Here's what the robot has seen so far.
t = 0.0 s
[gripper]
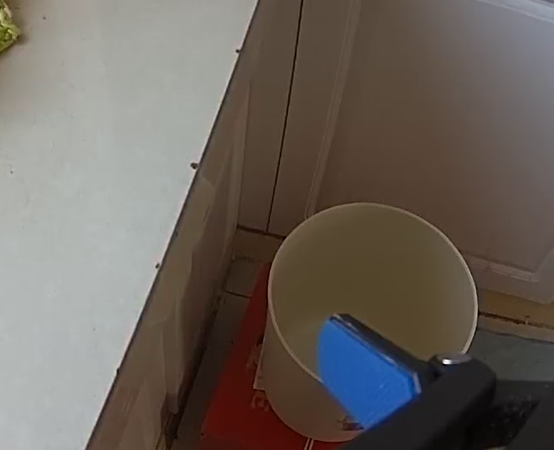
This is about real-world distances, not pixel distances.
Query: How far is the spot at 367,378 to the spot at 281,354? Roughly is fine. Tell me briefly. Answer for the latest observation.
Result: ~55 centimeters
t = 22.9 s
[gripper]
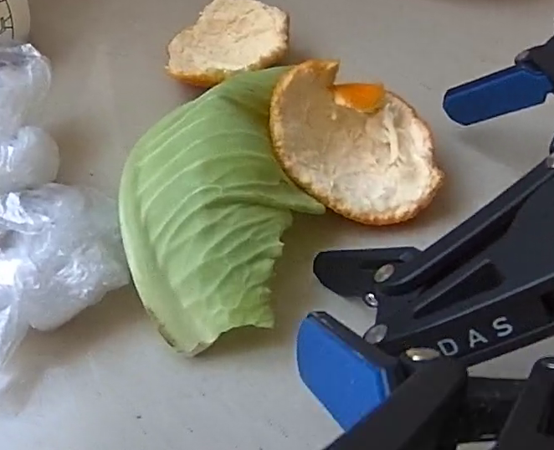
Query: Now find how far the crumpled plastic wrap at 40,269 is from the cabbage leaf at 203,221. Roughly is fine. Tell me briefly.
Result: roughly 6 centimeters
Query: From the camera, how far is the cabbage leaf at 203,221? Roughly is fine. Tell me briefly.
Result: The depth is 21 centimeters.
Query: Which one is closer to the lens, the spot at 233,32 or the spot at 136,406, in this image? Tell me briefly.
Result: Closer: the spot at 136,406
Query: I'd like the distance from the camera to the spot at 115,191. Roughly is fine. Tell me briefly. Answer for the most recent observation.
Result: Depth: 26 centimeters.
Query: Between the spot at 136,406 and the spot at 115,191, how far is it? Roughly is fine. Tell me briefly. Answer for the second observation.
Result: Roughly 10 centimeters in a straight line.
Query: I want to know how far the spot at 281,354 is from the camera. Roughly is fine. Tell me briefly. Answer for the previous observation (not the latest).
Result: That's 66 centimeters.
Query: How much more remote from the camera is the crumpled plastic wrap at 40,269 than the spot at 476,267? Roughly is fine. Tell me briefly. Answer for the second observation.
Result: Depth difference is 4 centimeters.
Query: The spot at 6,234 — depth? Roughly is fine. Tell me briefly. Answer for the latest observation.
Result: That's 20 centimeters.
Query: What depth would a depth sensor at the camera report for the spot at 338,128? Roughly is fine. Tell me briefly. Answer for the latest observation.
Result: The camera is 25 centimeters from the spot at 338,128.
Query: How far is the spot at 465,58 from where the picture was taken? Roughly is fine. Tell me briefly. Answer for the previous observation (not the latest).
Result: Roughly 75 centimeters.
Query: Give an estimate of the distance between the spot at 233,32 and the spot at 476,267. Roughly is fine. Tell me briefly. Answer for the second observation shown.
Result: Looks like 19 centimeters.
